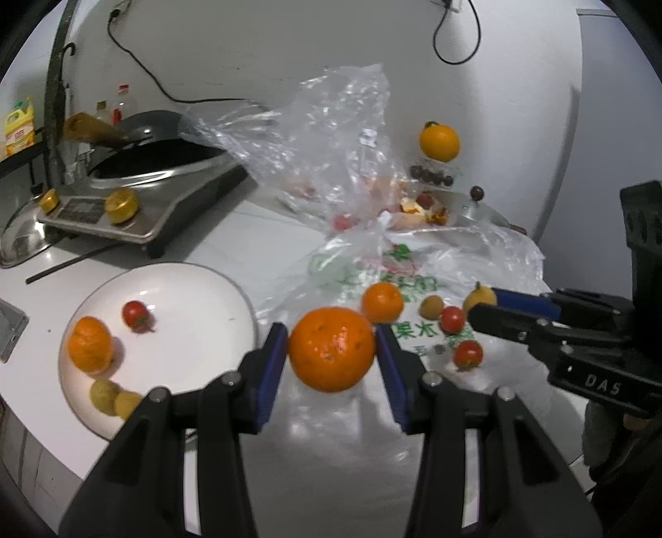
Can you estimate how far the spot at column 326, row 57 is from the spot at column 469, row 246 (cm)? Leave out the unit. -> 55.5
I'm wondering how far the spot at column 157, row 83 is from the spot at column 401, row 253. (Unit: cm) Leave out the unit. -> 78.1
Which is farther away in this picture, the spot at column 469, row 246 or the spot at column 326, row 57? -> spot at column 326, row 57
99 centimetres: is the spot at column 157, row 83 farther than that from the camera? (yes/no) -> no
